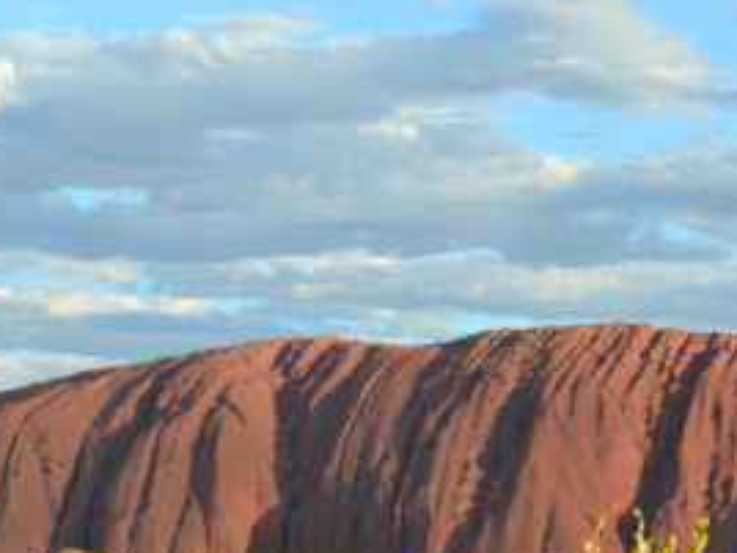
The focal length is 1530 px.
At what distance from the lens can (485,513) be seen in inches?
2768

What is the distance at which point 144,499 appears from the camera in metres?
76.3

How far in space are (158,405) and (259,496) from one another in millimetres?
8675

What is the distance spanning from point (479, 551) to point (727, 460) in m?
12.9

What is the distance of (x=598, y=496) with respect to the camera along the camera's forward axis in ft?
228

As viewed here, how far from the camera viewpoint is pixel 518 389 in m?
75.4

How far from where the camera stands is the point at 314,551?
2892 inches

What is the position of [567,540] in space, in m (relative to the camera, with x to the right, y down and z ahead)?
(8.94, 11.88, 68.17)

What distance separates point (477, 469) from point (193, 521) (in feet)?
45.6

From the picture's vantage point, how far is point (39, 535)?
78.3m

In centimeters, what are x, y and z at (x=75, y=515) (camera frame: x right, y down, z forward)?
(-1460, 1203, 7852)

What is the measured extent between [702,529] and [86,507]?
252 feet

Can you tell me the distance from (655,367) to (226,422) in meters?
21.9

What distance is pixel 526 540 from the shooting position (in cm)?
6805

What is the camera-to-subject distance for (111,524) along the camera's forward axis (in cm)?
7636

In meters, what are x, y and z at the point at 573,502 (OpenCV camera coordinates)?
(9.34, 10.33, 69.35)

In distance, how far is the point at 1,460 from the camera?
8113cm

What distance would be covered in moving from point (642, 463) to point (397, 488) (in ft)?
38.6
